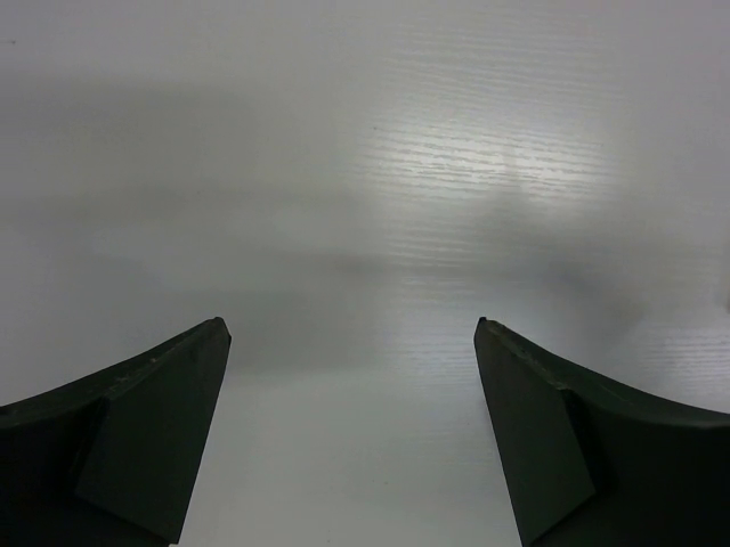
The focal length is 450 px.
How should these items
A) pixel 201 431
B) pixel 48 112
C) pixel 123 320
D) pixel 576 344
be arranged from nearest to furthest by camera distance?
pixel 201 431 < pixel 48 112 < pixel 123 320 < pixel 576 344

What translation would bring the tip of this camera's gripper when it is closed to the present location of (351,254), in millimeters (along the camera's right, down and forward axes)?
(-2, -28, 80)

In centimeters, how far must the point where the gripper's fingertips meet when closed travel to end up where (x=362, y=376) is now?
10.5

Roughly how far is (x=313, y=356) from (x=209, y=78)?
5.70 inches

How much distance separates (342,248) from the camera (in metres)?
0.228

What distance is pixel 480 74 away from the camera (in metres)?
0.214

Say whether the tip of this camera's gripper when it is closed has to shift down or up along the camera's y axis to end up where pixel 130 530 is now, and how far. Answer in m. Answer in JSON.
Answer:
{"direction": "down", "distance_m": 0.033}

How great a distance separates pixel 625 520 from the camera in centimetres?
6.8

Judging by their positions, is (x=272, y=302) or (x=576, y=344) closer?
(x=272, y=302)

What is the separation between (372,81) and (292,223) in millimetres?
78

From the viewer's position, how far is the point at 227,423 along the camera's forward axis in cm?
24.4

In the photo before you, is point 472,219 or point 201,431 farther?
point 472,219

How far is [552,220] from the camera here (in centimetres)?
23.7

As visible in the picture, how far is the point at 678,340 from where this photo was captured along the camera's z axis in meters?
0.267

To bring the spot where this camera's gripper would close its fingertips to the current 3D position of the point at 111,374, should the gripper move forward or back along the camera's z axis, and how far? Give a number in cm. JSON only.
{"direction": "back", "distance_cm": 5.4}

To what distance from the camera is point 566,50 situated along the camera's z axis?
0.216m

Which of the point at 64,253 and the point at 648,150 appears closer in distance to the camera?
the point at 64,253

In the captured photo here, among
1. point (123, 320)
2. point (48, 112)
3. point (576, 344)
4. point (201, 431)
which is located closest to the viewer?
point (201, 431)

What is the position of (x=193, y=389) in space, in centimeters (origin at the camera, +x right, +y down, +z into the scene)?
(-4.7, 3.1, 12.0)

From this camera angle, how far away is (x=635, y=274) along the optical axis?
0.826ft

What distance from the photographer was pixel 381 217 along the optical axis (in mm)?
226

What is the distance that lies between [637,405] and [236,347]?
0.196 metres

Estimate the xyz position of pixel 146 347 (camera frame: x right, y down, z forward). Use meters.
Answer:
(-0.114, 0.037, 0.228)

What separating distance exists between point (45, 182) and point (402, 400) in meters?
0.208

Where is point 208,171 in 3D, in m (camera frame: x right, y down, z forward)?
(-0.076, -0.048, 0.210)

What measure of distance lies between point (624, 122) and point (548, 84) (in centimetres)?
4.7

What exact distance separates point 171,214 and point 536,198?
184mm
